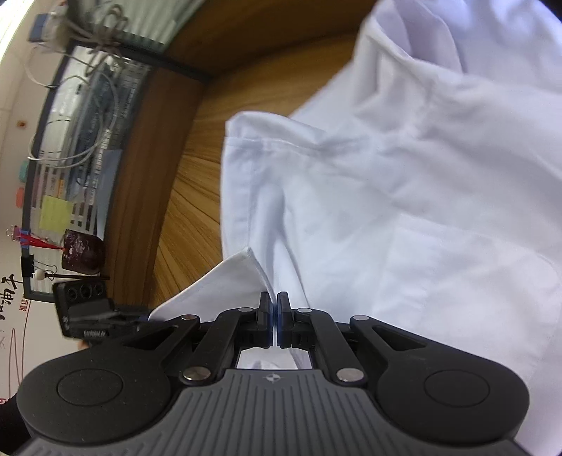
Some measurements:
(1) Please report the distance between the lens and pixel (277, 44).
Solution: I'd estimate 10.5 in.
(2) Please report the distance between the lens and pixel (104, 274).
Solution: I'd estimate 20.6 in.
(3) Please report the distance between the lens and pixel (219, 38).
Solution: I'd estimate 11.2 in.
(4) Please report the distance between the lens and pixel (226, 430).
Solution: I'd estimate 1.5 in.
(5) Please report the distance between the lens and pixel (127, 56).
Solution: I'd estimate 14.5 in.
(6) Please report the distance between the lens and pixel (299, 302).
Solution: I'd estimate 8.3 in.
